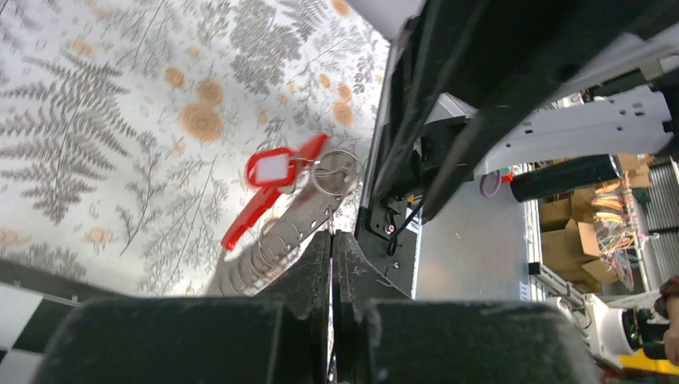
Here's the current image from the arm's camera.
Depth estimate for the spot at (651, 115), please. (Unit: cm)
35.1

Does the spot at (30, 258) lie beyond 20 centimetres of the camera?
Yes

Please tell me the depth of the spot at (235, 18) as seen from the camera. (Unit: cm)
44.4

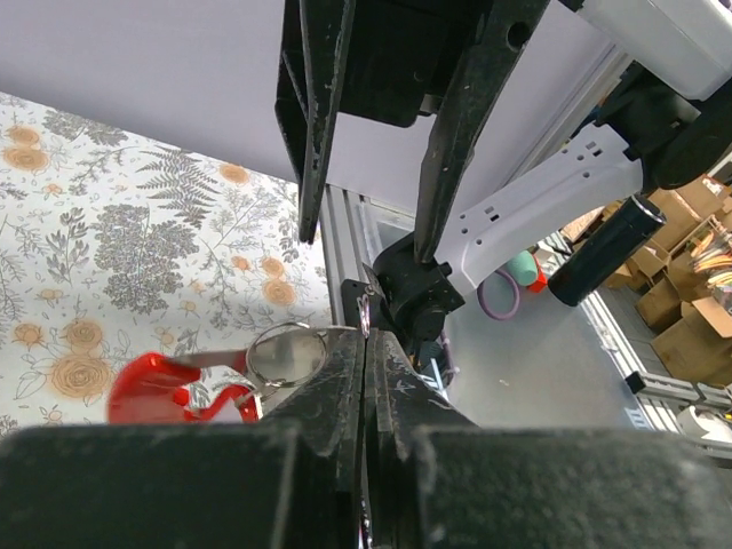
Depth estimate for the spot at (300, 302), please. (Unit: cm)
57.1

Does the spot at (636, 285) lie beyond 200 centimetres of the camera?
Yes

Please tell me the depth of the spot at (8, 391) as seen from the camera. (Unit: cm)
36.6

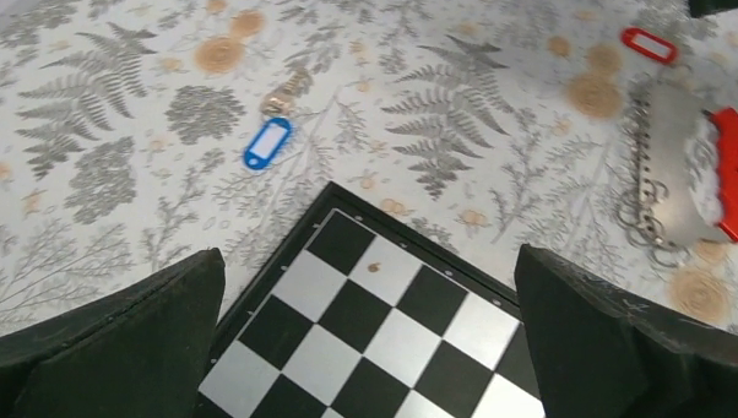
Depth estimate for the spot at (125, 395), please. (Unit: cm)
9.4

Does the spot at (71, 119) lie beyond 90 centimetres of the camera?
No

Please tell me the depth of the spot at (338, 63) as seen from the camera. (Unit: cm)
44.1

